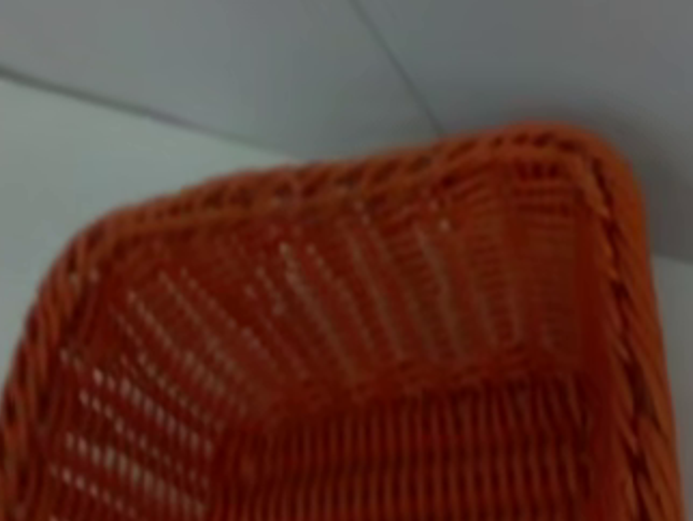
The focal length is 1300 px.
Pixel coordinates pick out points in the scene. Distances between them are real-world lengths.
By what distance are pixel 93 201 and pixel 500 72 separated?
0.832 ft

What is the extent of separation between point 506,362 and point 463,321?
0.074 feet

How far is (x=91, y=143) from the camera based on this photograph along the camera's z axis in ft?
2.038

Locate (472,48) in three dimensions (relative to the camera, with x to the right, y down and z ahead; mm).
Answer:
(38, -65, 397)

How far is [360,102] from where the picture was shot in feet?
1.561

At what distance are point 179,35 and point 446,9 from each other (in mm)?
162

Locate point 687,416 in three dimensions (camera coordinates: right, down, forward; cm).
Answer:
(11.4, 5.2, 42.7)

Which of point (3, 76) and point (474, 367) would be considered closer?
point (474, 367)

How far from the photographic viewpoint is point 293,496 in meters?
0.464

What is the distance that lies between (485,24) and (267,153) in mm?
204

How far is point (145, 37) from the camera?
0.537 metres

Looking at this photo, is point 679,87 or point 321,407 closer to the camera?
point 679,87

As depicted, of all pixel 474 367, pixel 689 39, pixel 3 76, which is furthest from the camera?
pixel 3 76

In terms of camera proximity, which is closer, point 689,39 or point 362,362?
point 689,39

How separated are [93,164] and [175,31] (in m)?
0.117

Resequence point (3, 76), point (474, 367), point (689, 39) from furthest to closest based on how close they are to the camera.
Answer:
point (3, 76) > point (474, 367) > point (689, 39)

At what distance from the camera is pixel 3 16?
607mm

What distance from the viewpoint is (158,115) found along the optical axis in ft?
1.991

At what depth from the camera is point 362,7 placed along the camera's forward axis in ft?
1.352

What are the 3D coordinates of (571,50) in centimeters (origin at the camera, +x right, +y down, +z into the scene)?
(6.4, -6.0, 36.9)

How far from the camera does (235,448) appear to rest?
0.482 metres

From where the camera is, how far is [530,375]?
1.467 feet

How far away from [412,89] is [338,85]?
39 mm
